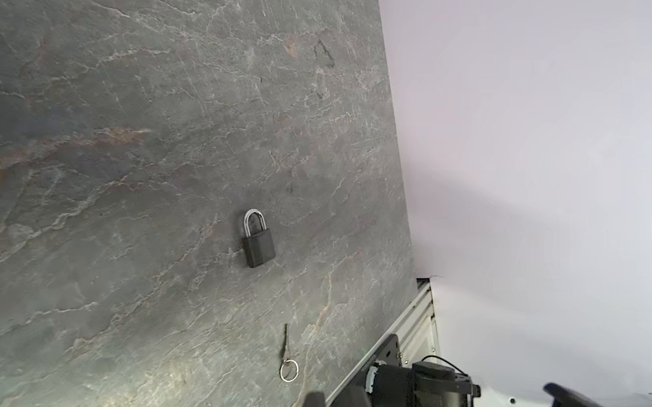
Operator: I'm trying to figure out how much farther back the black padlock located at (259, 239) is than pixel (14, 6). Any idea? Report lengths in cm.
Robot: 11.9
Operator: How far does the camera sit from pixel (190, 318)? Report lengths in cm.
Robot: 26.2
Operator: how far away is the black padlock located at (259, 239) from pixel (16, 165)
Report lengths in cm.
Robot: 17.8
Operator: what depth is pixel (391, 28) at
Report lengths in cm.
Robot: 69.3
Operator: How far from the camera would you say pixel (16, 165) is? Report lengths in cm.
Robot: 19.0
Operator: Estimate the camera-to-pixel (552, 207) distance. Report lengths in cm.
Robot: 59.4
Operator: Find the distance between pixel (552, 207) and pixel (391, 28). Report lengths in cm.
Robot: 45.2
